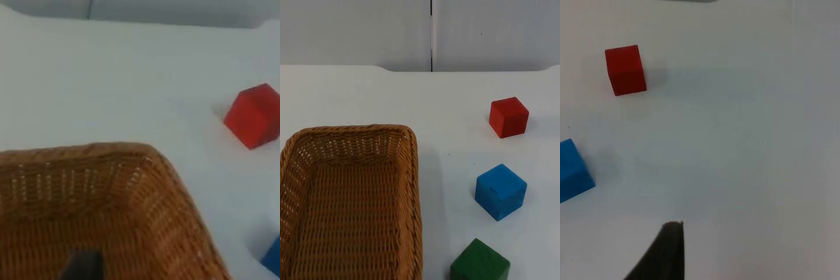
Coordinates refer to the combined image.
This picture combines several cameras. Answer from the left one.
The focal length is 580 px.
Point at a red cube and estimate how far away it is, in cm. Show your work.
Pixel: (260, 115)
Edges: (237, 138), (278, 93)
Size in pixels = sqrt((278 - 237)**2 + (138 - 93)**2) = 61 px
Physical size ~ 6.9 cm
Distance from the camera = focal length * physical size / size in pixels = 580 * 6.9 / 61 = 65.6 cm
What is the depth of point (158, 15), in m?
0.835
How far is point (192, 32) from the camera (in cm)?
80.8
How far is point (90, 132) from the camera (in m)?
0.612
